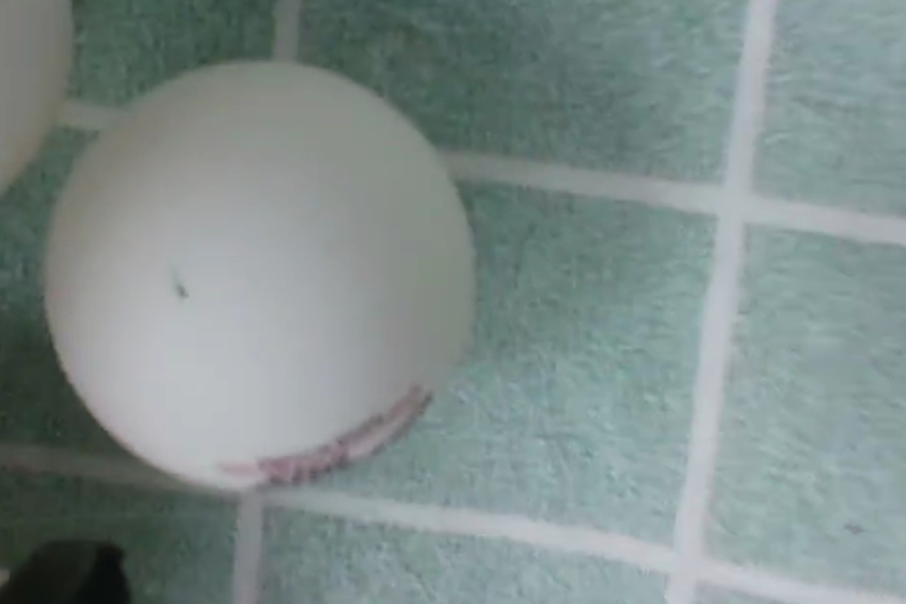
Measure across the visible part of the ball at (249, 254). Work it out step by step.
Actual span: about 3.8 cm
Endpoints: (179, 79), (334, 466)
Apparent span = sqrt((334 - 179)^2 + (466 - 79)^2) = 417 px
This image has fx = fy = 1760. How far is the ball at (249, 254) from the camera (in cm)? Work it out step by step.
Distance = focal length * actual span / apparent span = 1760 * 3.8 / 417 = 16.0 cm
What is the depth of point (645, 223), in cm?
18.5
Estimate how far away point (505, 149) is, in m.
0.185
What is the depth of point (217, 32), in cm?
18.7
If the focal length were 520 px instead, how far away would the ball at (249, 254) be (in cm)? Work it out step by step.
Distance = focal length * actual span / apparent span = 520 * 3.8 / 417 = 4.7 cm
